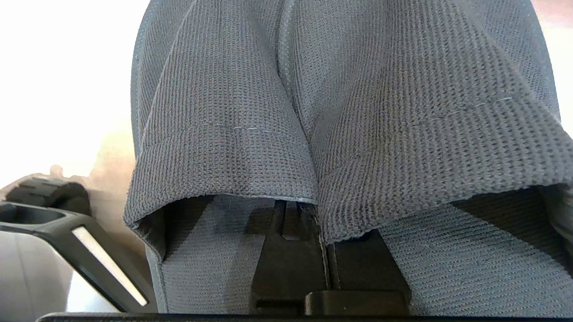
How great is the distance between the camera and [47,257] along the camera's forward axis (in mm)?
268

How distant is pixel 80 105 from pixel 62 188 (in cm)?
15.3

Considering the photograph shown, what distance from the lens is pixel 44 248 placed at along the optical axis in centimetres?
26.7

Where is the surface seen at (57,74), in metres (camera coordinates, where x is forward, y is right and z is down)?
(0.480, -0.386, -0.145)

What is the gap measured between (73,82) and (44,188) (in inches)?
7.54

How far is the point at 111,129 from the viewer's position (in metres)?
0.50

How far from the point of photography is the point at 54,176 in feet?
1.62

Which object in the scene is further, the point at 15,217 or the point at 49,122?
the point at 49,122

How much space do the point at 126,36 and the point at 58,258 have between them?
377 mm

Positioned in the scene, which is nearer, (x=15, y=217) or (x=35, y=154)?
(x=15, y=217)

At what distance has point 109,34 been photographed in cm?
48.2

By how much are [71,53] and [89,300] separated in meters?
0.41

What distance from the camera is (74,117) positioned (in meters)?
0.49

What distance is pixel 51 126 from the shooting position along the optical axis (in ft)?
1.59

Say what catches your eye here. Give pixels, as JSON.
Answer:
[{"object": "slippers", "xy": [340, 116]}]

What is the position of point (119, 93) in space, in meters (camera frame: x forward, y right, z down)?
(0.491, -0.286, -0.115)

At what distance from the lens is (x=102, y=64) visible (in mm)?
486
